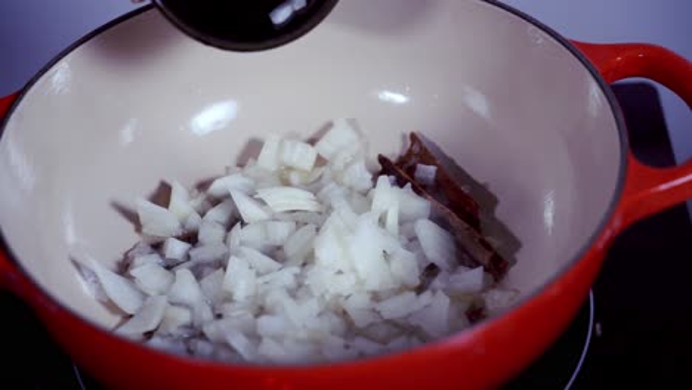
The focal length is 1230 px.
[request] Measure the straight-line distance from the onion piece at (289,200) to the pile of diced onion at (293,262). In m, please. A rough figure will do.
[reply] Roughly 0.03m in a straight line.
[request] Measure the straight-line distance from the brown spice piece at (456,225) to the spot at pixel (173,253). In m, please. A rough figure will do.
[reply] Roughly 0.11m in a straight line.
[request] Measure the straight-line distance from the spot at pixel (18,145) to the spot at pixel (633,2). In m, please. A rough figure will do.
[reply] Roughly 0.29m in a straight line.
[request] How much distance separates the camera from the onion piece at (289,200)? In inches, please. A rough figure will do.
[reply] Approximately 19in.
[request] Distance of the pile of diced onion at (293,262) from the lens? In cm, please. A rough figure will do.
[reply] Somewhere near 46cm.
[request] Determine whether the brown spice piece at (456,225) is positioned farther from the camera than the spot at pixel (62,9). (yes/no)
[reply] no
